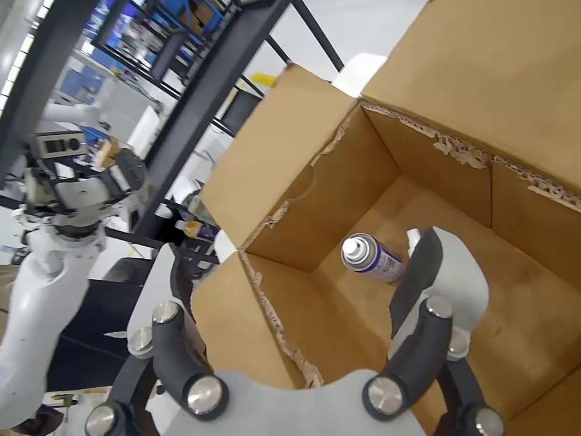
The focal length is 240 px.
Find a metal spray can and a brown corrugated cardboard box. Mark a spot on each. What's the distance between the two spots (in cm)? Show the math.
Metal spray can: at (371, 257), depth ≈ 25.9 cm
Brown corrugated cardboard box: at (496, 80), depth ≈ 17.0 cm
Gap across the image ≈ 16.5 cm
Depth gap = 25.9 − 17.0 = 8.9 cm
Straight-line distance = √(gap across the image² + depth gap²) = √(16.5² + 8.9²) = 18.7 cm
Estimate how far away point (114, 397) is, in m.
0.070
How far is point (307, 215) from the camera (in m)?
0.332
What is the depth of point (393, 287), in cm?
32.4
